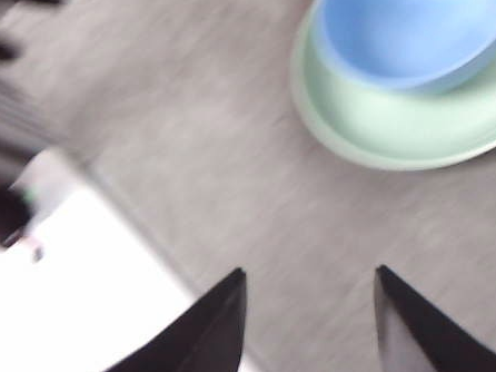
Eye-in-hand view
my fingertips and the green plate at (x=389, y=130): how far apart?
1. 94.4 centimetres
2. 24.8 centimetres
3. 48.4 centimetres
=> 2
